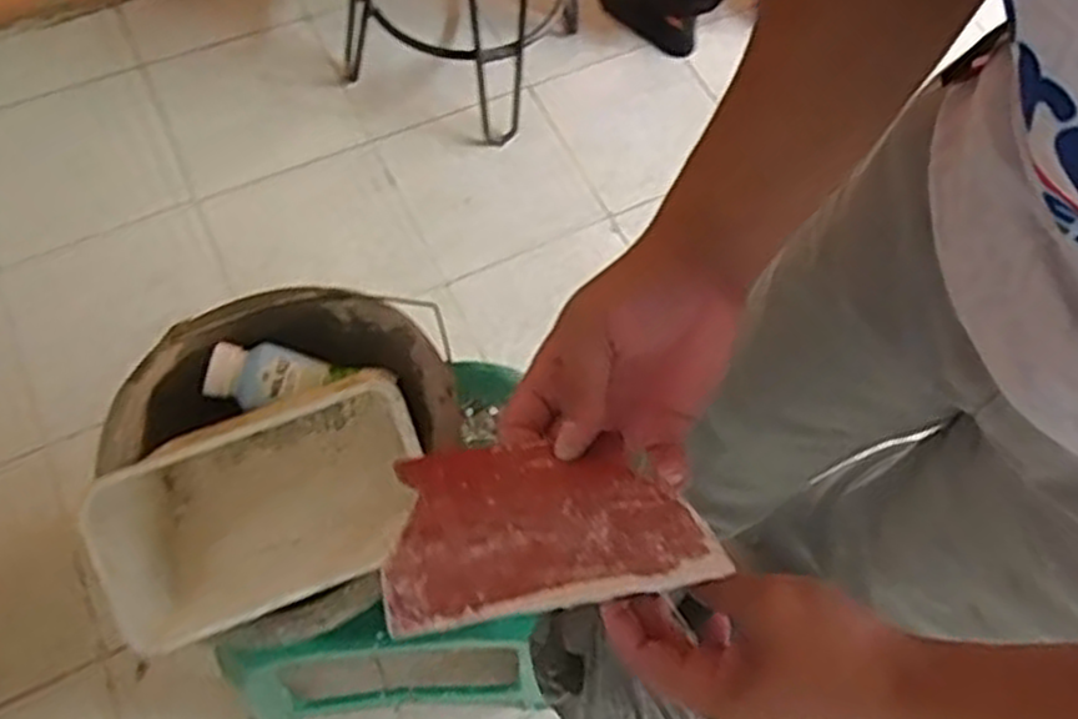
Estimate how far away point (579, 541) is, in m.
0.364
